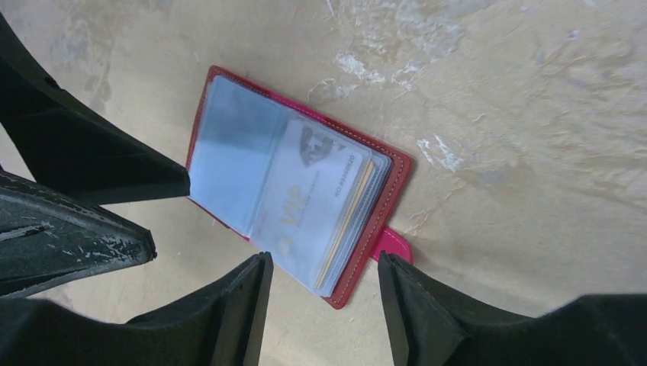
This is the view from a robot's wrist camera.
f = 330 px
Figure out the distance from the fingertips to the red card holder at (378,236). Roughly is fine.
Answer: 2 inches
